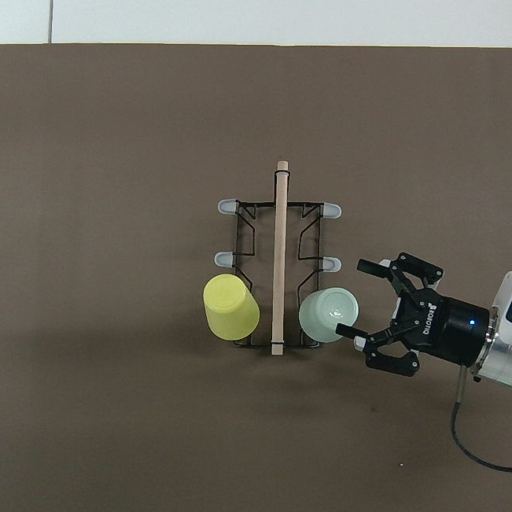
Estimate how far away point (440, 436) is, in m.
0.830
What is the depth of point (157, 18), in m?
0.913
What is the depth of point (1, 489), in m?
0.813
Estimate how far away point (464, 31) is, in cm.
90.9
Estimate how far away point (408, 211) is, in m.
0.872
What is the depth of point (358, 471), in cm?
81.9
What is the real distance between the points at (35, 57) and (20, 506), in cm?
71.5
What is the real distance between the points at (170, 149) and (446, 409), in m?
0.605
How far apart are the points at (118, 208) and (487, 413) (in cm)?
66.7
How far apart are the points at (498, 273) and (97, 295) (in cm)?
63.6
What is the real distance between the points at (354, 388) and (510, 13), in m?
0.679
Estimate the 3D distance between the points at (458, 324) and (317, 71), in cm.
50.1
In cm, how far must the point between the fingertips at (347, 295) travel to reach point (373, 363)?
9.0
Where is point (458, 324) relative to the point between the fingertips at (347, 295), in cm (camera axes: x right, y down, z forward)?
12.0, 3.1, -5.8
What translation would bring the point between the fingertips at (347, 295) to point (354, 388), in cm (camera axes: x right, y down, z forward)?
3.3, 15.1, 16.4
